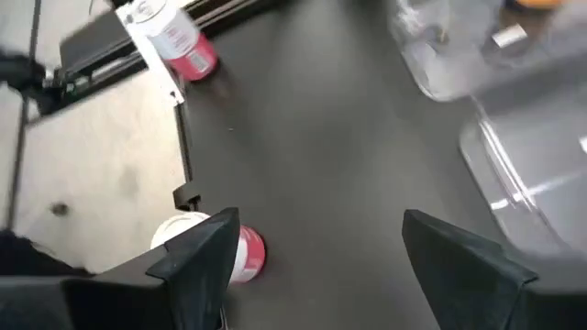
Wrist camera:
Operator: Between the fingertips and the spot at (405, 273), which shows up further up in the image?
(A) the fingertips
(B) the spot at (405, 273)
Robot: (A) the fingertips
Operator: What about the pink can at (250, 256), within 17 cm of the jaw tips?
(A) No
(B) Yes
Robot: (A) No
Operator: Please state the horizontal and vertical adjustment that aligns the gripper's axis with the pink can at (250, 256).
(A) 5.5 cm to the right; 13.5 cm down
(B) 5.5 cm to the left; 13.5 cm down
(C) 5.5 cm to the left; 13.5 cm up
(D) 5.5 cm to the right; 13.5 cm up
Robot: (B) 5.5 cm to the left; 13.5 cm down
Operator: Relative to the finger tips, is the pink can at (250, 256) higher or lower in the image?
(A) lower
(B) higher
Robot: (A) lower
